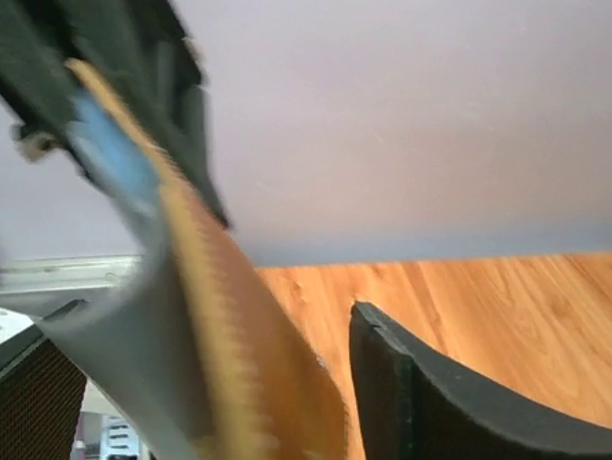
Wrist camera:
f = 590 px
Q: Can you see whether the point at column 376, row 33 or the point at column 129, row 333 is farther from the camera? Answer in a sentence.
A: The point at column 376, row 33 lies farther out.
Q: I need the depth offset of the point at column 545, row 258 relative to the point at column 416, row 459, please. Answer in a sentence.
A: The point at column 545, row 258 is farther by 79.5 centimeters.
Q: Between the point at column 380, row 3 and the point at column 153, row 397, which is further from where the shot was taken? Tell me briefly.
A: The point at column 380, row 3, I'd say.
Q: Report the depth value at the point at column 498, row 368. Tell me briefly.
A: Around 72.0 centimeters.
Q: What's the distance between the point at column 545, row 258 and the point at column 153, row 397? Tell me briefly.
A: Somewhere around 86.2 centimeters.
